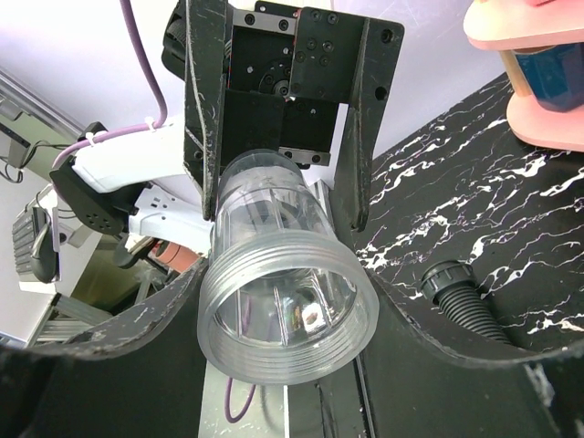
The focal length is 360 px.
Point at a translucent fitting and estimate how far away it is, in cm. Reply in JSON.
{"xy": [288, 307], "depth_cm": 11.5}
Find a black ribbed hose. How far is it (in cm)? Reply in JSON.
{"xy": [449, 283], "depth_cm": 41.4}
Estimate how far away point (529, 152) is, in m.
0.511
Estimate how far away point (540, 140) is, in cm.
48.4
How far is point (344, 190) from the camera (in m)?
0.213
